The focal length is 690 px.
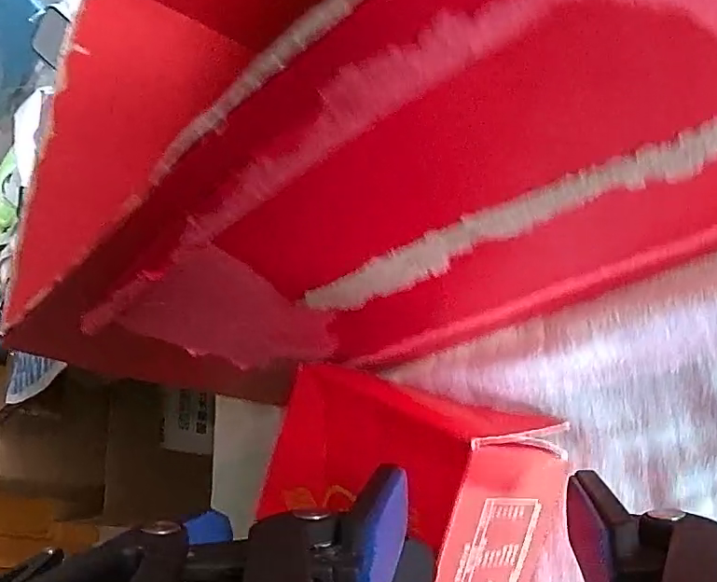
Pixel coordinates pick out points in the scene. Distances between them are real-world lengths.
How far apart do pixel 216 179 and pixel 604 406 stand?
4.68 inches

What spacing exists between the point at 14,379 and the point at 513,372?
0.797 meters

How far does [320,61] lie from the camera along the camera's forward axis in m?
0.102

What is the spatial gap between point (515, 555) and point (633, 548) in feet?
0.302

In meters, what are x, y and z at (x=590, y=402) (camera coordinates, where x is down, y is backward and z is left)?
(0.031, -0.184, -0.064)

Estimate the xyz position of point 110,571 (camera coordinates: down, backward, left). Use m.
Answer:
(0.035, -0.080, 0.033)

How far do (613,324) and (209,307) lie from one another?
0.112 meters

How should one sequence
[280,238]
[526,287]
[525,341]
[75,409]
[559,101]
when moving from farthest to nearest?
[75,409], [525,341], [526,287], [280,238], [559,101]

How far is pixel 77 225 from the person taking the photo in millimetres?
258

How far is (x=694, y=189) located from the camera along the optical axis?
5.29 inches

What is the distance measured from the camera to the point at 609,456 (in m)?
0.176

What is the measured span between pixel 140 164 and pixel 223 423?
13.1 centimetres

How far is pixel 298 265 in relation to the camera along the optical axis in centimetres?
16.7

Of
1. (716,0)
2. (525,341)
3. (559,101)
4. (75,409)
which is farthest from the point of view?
(75,409)

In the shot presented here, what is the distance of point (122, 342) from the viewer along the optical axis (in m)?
0.215

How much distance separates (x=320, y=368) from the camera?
21.6 centimetres

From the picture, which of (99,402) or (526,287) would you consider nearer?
(526,287)

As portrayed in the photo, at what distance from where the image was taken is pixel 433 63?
0.103m

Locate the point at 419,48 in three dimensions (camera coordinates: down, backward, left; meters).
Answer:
(-0.036, -0.100, -0.008)

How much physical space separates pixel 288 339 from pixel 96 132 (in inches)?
5.37

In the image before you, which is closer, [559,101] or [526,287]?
[559,101]

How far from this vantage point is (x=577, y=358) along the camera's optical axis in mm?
190

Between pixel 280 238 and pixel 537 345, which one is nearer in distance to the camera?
pixel 280 238
